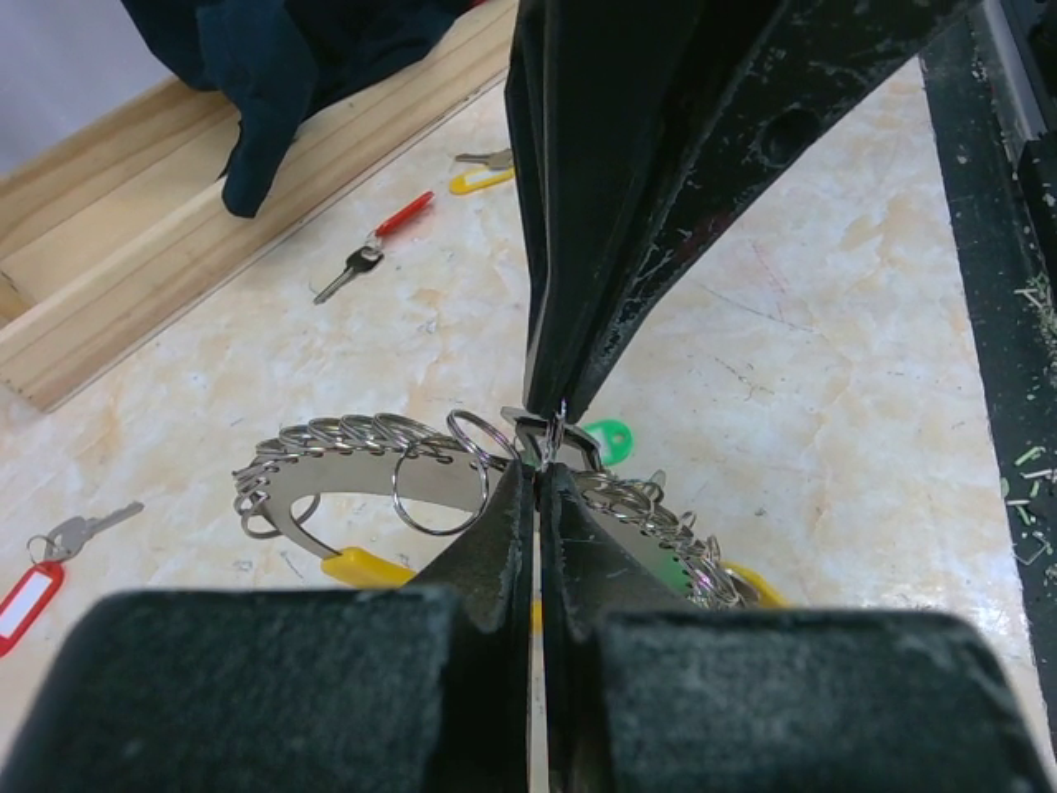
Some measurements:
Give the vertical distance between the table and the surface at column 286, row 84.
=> around 9.4 cm
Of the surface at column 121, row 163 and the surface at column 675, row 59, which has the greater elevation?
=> the surface at column 675, row 59
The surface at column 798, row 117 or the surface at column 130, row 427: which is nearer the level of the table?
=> the surface at column 130, row 427
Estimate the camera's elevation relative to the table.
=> around 24.5 cm
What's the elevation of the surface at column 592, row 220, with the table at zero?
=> around 17.8 cm
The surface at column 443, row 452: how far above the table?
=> around 12.6 cm
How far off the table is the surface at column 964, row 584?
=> around 0.0 cm
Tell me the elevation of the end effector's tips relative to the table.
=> around 11.8 cm
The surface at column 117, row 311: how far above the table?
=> around 2.8 cm
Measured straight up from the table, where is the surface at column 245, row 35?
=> around 11.7 cm
